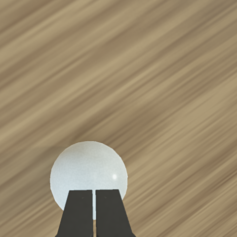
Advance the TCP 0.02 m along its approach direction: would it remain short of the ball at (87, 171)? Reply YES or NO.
YES

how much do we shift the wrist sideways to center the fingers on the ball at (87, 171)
left: 0.003 m

